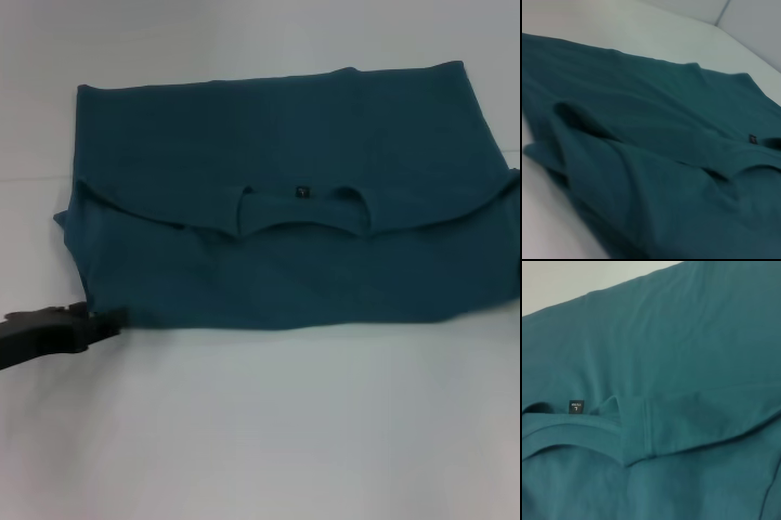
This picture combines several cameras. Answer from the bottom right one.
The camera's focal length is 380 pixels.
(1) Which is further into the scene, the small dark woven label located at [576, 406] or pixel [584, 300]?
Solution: Pixel [584, 300]
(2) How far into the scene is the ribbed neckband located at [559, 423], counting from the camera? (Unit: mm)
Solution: About 413 mm
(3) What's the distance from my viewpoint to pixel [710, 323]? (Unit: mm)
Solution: About 407 mm
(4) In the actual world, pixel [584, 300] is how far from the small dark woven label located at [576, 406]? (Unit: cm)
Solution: About 23.2 cm
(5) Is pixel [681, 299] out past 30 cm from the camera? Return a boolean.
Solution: True
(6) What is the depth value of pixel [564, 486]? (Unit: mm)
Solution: About 350 mm
